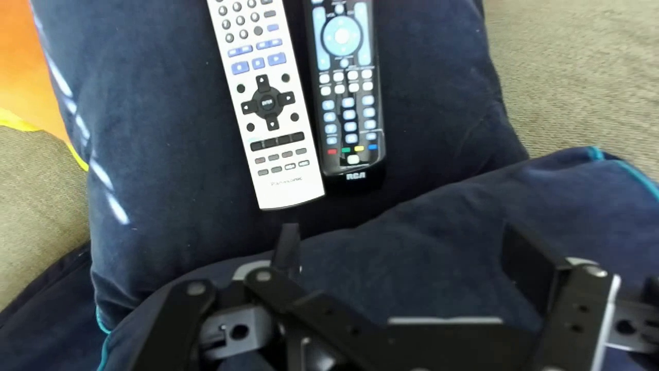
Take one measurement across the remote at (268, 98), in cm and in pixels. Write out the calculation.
Actual span: about 4.9 cm
Edge pixels: (234, 107), (301, 90)
Span in the image = sqrt((301 - 234)^2 + (107 - 90)^2) = 69 px
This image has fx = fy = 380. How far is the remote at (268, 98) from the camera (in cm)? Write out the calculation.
Depth = focal length * actual span / span in the image = 380 * 4.9 / 69 = 27.0 cm
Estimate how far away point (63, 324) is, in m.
0.45
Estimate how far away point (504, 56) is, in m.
0.47
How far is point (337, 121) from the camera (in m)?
0.26
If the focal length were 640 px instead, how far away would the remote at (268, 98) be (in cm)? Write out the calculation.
Depth = focal length * actual span / span in the image = 640 * 4.9 / 69 = 45.4 cm
